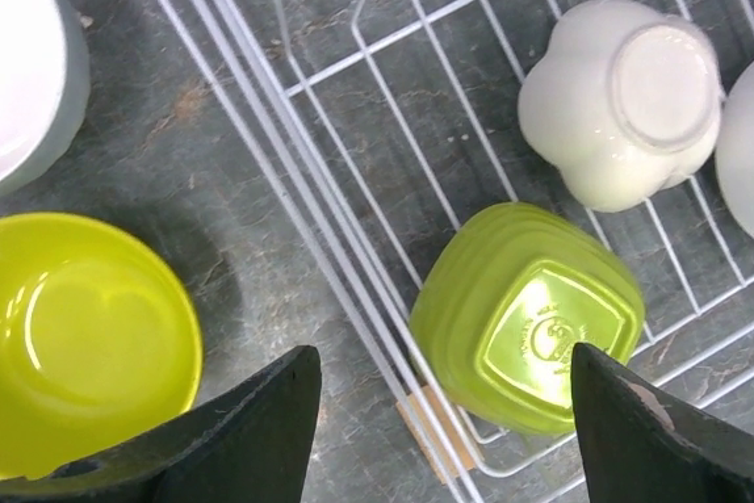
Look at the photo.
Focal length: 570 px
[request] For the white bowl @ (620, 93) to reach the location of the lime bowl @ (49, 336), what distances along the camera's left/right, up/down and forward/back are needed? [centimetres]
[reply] left by 25.6, down by 10.2, forward by 3.0
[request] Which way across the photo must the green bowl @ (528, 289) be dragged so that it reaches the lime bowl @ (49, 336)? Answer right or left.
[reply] left
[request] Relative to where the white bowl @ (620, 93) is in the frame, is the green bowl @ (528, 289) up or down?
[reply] down
